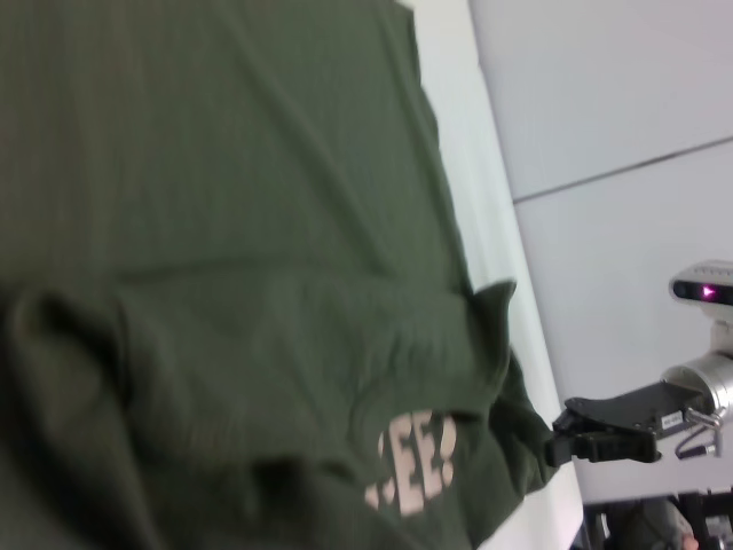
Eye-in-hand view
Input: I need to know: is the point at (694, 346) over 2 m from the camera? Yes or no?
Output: No.
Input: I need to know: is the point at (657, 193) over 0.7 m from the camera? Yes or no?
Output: Yes.
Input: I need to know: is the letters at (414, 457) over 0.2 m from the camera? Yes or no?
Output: Yes.
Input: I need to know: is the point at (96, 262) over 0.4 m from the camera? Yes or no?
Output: No.
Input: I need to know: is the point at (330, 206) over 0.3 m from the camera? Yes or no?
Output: Yes.
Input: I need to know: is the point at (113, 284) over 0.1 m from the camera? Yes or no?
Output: Yes.
